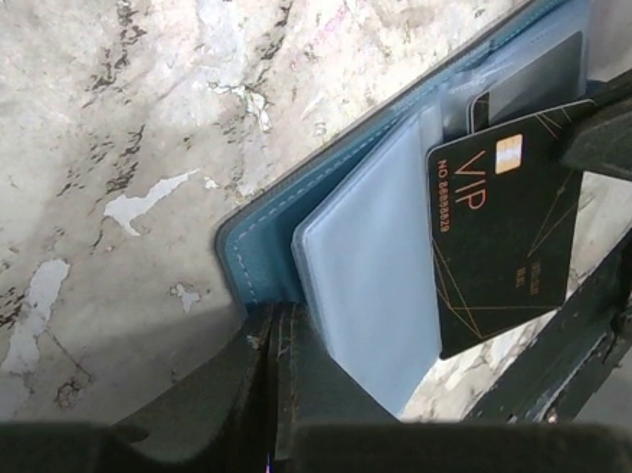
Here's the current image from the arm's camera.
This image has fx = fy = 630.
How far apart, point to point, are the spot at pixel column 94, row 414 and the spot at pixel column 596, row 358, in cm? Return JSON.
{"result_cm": 34.7}
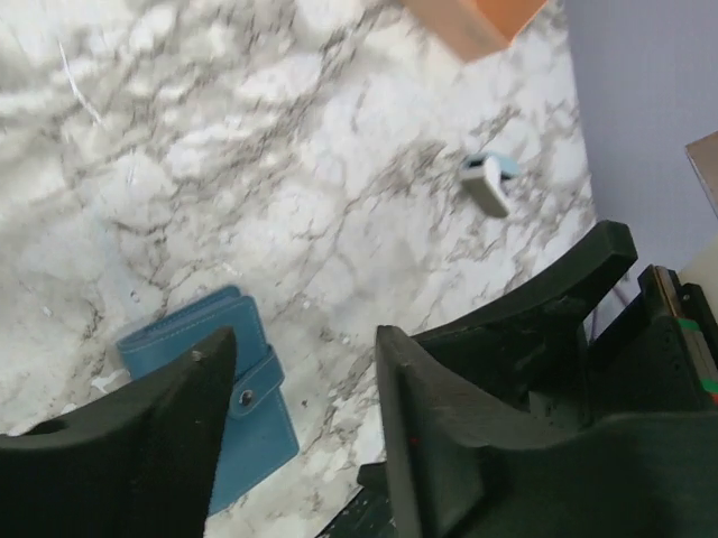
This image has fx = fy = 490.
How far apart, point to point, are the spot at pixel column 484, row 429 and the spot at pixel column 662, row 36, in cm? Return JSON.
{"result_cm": 66.7}
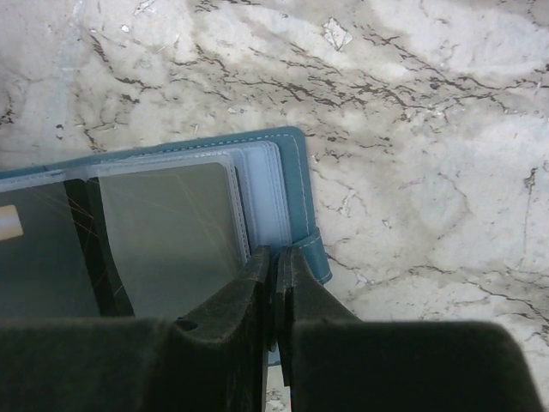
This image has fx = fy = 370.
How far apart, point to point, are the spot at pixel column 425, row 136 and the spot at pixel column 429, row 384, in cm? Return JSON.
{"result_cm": 13.3}
